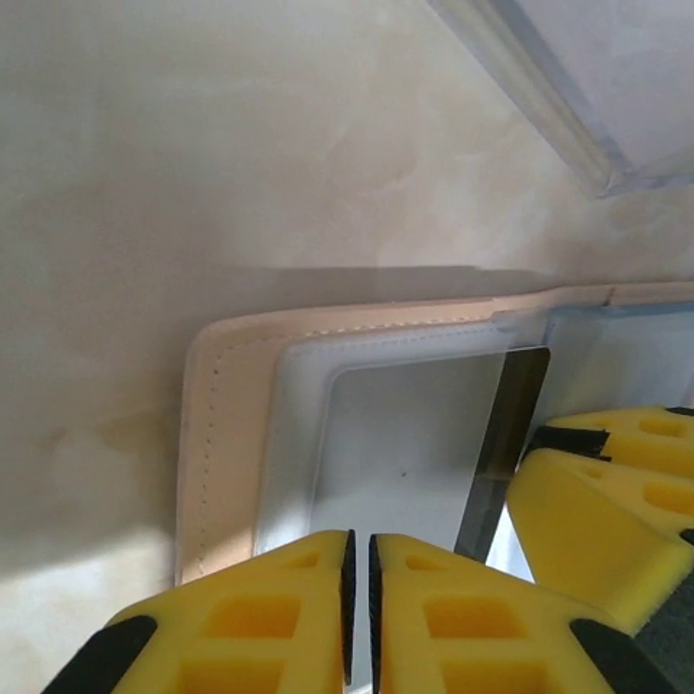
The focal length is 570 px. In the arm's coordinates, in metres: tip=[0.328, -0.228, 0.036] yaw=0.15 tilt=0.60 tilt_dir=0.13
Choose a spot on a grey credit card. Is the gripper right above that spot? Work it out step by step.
Grey credit card: pixel (398, 448)
Spot straight below the gripper: (321, 511)
Error right in the picture ≈ 0.017 m
Error up in the picture ≈ 0.007 m
Picture right, in the arm's axes = (cos(yaw), sin(yaw)) = (cos(0.15), sin(0.15)) = (0.989, 0.149)
Picture up, in the arm's axes = (-sin(yaw), cos(yaw)) = (-0.149, 0.989)
Move = error right × picture right + error up × picture up = 0.017 × (0.989, 0.149) + 0.007 × (-0.149, 0.989) = (0.016, 0.009) m
Target = tip + move = (0.328, -0.228) + (0.016, 0.009) = (0.344, -0.219) m
Length of the move = √(0.016² + 0.009²) = 0.018 m
Lined up (within 0.02 m)? 0.018 < 0.02, so yes
